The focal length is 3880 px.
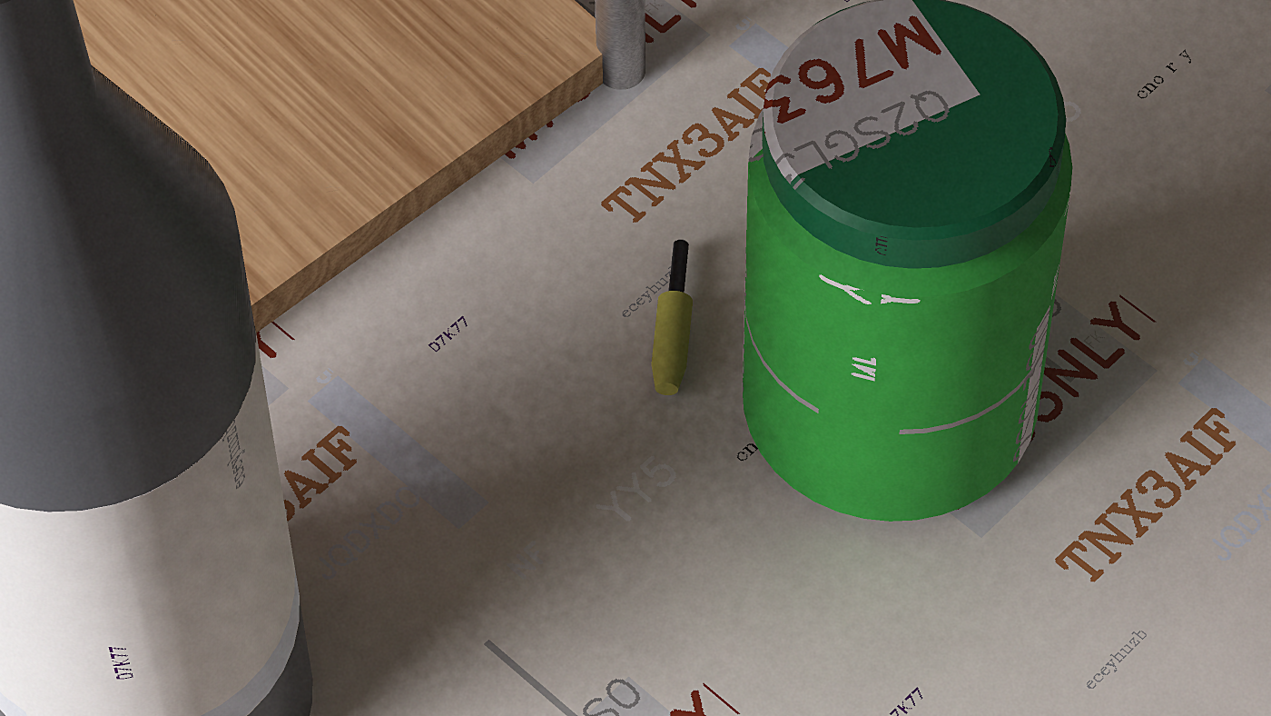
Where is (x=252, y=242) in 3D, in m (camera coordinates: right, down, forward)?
(-0.097, -0.029, 0.986)

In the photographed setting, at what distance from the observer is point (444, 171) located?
99.9 cm

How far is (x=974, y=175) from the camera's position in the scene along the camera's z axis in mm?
858

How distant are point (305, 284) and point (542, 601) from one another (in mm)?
109

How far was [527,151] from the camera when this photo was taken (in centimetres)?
101.6

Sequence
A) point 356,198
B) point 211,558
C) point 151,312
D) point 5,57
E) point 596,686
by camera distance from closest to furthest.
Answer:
point 5,57 → point 151,312 → point 211,558 → point 596,686 → point 356,198

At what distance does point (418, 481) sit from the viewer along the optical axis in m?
0.961

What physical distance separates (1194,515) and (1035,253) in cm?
11.4

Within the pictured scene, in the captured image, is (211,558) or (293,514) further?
(293,514)

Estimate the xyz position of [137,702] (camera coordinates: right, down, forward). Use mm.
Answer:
(-109, 76, 852)

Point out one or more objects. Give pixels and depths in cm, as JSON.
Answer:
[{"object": "plug", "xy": [673, 326], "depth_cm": 97.5}]

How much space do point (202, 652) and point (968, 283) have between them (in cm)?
18.8

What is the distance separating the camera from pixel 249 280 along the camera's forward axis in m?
0.979

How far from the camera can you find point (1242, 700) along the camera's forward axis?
92.6cm

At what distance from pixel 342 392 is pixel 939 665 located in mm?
166

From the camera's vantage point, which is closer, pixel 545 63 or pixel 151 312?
pixel 151 312

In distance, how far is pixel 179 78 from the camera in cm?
101.4

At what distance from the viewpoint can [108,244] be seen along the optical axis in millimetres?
738
